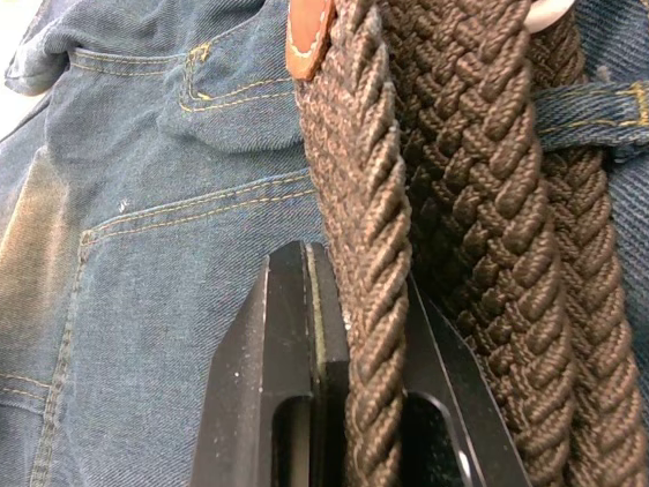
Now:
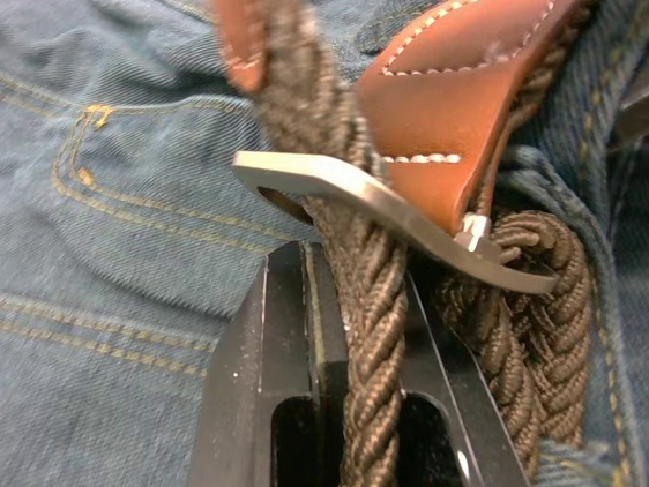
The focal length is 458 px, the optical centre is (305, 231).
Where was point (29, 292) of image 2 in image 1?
[196, 191]
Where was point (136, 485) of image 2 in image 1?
hidden
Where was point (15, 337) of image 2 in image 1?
[199, 220]
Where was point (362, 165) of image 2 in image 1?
moved
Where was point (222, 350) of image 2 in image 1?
on the gripper
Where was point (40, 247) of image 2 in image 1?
[193, 158]
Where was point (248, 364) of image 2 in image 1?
on the gripper
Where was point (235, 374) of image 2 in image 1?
on the gripper
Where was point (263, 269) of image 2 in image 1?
on the gripper
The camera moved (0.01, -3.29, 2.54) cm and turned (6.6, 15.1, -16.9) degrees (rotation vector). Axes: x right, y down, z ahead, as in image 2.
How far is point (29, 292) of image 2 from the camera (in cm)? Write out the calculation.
In image 1: (196, 191)
Lens distortion: small
With the camera's turn undone = (196, 191) rotated by (-6.6, -15.1, 16.9) degrees = (70, 190)
Disparity in y = 190 - 292 = -102 px
Pixels from centre = 190 - 231 = -41 px
Depth = (focal length * move down - pixels from centre * move ahead) / disparity = (458 * (-3.29) - (-41) * 2.54) / (-102) = (-1506.82 - (-104.14)) / (-102) = -1402.68 / (-102) = 13.8 cm
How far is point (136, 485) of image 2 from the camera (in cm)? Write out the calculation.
In image 1: hidden, so can't triangulate
Estimated depth ≈ 9.7 cm
